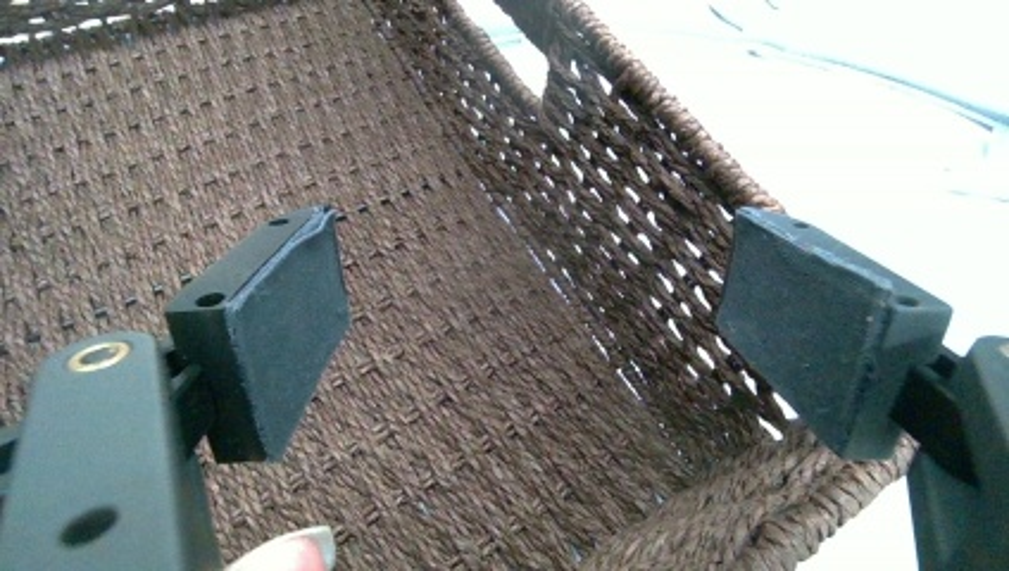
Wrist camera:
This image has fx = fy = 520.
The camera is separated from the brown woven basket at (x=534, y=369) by 8.9 inches.
